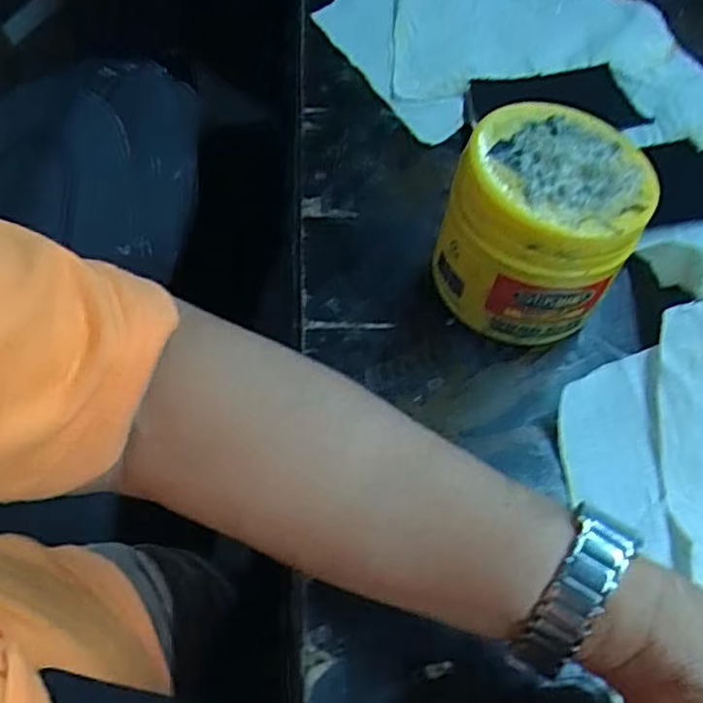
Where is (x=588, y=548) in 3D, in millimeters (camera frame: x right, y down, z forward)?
(74, 61, 214)

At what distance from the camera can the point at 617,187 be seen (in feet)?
1.029

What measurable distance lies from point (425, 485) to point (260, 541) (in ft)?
0.234

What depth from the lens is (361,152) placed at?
44.9 centimetres

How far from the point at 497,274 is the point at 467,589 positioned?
0.157 m

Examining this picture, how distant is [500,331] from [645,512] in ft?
0.368

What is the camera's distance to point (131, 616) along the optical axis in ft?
1.262

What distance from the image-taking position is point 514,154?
314 mm

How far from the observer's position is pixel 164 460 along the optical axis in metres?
0.254

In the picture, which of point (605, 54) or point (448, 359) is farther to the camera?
point (605, 54)

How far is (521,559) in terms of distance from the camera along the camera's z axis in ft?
0.717

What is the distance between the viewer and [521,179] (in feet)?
1.008

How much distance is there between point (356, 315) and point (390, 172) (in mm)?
114

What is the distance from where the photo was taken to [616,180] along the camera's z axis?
0.316 meters

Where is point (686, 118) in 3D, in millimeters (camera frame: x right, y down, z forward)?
(220, -153, 451)

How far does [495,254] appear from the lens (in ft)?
1.046

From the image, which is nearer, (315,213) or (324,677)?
(324,677)

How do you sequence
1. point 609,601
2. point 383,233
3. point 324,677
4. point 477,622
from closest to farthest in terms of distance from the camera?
point 609,601, point 477,622, point 324,677, point 383,233

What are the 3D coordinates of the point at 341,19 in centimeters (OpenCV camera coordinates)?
(-0.8, -25.0, 51.8)

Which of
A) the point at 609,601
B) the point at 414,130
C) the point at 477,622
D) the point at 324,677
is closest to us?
the point at 609,601

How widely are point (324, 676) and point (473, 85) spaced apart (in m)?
0.374

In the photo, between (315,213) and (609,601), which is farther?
(315,213)

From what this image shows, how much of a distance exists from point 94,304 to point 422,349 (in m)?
0.188
